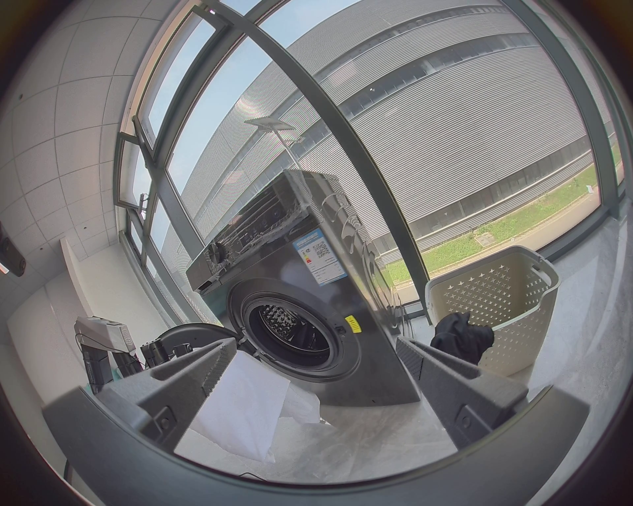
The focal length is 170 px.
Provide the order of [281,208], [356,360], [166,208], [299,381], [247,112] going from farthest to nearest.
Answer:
[166,208] > [247,112] > [299,381] > [356,360] > [281,208]

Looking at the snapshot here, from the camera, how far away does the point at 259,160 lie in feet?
2.930

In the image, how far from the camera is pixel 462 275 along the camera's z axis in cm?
47.4

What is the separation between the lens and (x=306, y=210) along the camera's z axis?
1.006ft

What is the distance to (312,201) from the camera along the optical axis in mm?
326

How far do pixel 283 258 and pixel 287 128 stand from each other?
737mm

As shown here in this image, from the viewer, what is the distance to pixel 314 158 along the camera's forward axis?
0.747 metres

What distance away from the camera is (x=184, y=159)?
1167 mm

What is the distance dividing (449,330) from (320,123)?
34.54 inches

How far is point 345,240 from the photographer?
0.382 m

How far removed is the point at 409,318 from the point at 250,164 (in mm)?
1280

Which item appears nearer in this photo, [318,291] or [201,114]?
[318,291]

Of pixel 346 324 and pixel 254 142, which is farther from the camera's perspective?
pixel 254 142

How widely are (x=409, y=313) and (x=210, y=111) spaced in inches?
73.21

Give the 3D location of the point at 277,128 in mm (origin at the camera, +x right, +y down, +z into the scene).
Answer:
(-194, -642, 760)

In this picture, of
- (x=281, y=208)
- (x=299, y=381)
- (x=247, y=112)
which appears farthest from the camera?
(x=247, y=112)

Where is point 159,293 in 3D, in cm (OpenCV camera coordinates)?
(-320.1, 84.6, 269.2)

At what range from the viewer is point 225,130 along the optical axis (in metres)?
0.905

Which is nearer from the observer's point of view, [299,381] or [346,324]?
[346,324]

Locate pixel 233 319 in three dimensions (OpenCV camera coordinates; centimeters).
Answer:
(-29.6, 24.5, 56.3)

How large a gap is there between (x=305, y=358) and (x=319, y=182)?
0.603 metres

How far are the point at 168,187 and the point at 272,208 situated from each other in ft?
5.828

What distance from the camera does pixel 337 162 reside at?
699 millimetres
